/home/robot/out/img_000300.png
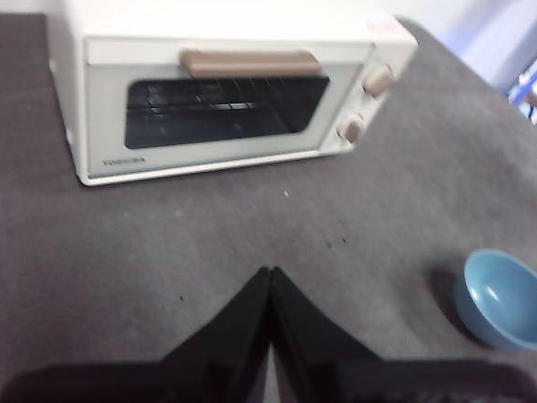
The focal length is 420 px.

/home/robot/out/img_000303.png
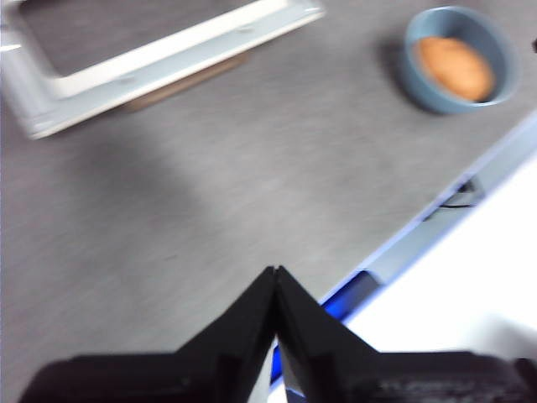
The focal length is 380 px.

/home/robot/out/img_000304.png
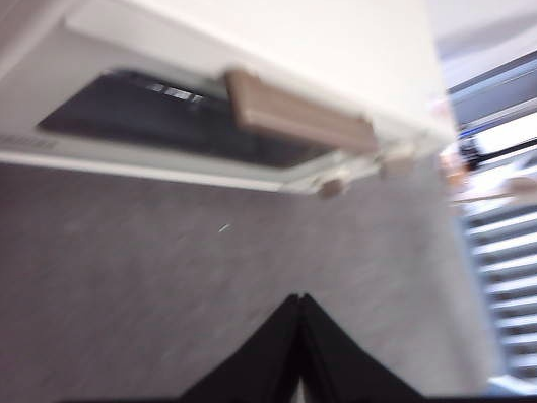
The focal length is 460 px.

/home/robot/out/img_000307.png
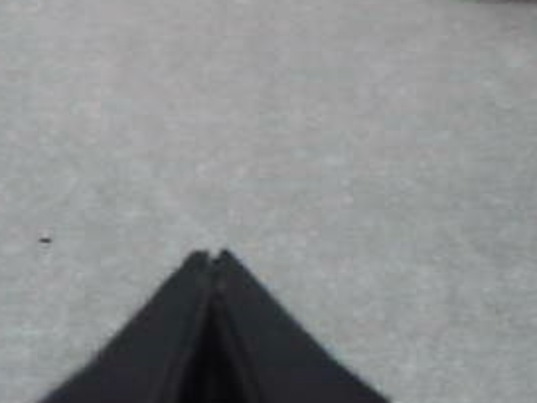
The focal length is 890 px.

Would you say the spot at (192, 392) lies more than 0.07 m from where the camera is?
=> Yes
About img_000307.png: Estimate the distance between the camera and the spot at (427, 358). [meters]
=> Depth: 0.255 m.
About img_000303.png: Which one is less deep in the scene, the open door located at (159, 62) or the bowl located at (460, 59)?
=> It's the open door.
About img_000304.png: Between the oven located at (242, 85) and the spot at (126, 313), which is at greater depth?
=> My answer is the spot at (126, 313).
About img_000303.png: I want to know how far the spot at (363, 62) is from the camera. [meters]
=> Around 0.435 m.
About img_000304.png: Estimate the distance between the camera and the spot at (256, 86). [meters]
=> Somewhere near 0.219 m.
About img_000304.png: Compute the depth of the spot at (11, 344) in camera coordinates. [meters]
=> I'd estimate 0.289 m.
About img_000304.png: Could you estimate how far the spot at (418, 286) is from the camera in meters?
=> Maybe 0.739 m.
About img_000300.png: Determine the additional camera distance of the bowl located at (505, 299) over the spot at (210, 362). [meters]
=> My estimate is 0.431 m.
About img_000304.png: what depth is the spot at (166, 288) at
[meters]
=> Somewhere near 0.379 m.
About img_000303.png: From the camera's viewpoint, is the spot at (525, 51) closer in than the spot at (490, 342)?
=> No
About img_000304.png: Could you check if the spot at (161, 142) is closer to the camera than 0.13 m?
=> No
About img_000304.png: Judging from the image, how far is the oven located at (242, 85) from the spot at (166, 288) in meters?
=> Somewhere around 0.220 m.
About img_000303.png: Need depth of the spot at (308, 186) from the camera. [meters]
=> I'd say 0.377 m.
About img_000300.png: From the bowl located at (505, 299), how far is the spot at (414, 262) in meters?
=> Best guess: 0.111 m.
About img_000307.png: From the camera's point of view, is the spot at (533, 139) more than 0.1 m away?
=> Yes
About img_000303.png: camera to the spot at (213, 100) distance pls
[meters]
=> 0.383 m.
